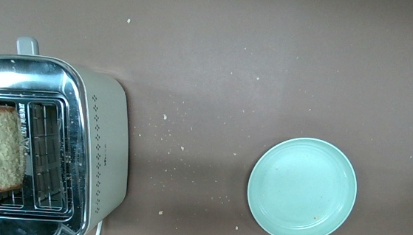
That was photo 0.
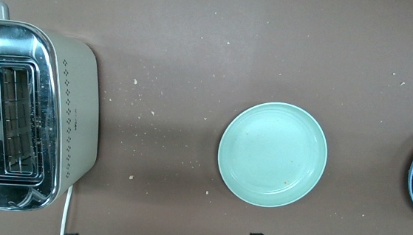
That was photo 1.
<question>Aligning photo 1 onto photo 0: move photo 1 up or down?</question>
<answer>Down</answer>
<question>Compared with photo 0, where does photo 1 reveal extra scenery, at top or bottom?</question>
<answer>Bottom</answer>
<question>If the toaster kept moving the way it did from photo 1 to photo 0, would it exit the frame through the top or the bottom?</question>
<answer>The bottom</answer>
